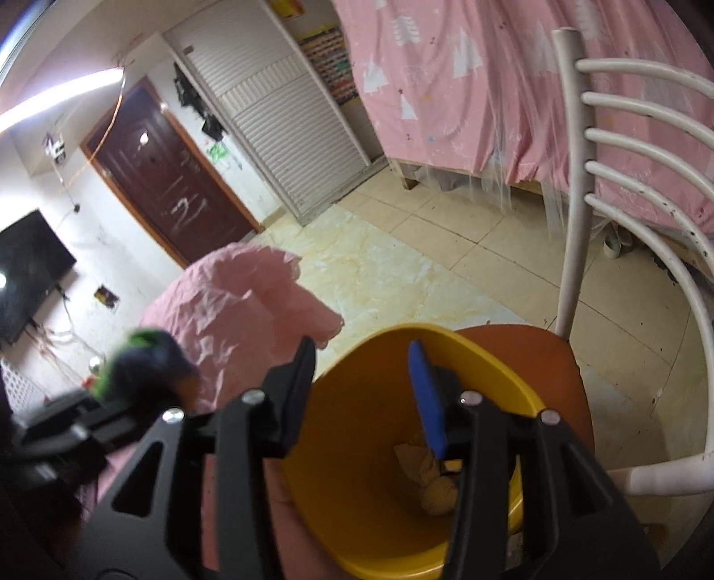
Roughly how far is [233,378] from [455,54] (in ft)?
3.98

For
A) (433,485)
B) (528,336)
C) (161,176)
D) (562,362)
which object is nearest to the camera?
(433,485)

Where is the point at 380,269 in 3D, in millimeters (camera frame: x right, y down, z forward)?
(93, -57, 1359)

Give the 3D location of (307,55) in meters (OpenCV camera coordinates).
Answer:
(-0.415, -1.708, 1.526)

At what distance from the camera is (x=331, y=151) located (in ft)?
6.44

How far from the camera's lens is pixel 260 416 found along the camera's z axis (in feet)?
0.23

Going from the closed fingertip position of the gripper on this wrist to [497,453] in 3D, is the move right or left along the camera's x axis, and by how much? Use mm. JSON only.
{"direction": "right", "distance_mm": 33}

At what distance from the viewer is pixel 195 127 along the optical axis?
1.83 metres

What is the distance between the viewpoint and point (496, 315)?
90.1 cm

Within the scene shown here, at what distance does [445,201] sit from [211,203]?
6.837 feet

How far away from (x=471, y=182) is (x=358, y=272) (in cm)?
73.6

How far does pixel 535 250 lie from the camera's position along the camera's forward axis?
97.4 centimetres

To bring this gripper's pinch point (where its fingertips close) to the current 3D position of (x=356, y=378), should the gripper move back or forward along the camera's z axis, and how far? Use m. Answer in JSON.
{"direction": "forward", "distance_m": 0.154}

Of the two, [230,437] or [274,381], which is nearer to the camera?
[230,437]

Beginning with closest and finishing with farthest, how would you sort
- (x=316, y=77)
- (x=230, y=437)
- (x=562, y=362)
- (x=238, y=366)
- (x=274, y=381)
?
1. (x=230, y=437)
2. (x=274, y=381)
3. (x=238, y=366)
4. (x=562, y=362)
5. (x=316, y=77)

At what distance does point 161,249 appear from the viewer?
2.15 m

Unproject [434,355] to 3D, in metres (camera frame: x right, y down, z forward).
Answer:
(0.075, 0.077, 0.271)

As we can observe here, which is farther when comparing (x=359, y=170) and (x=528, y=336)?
(x=359, y=170)

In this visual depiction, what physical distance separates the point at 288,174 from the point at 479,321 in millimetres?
1676

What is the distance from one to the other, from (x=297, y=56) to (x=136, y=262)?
2334 millimetres

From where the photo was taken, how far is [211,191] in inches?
86.95

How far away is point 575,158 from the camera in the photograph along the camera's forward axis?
19.3 cm

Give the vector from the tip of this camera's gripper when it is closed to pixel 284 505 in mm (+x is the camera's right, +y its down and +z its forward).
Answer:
(-67, 153, 38)

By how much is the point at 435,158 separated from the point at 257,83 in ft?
4.49

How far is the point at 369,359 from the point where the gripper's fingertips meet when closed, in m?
0.16

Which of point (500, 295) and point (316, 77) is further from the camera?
point (316, 77)

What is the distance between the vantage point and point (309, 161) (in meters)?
1.93
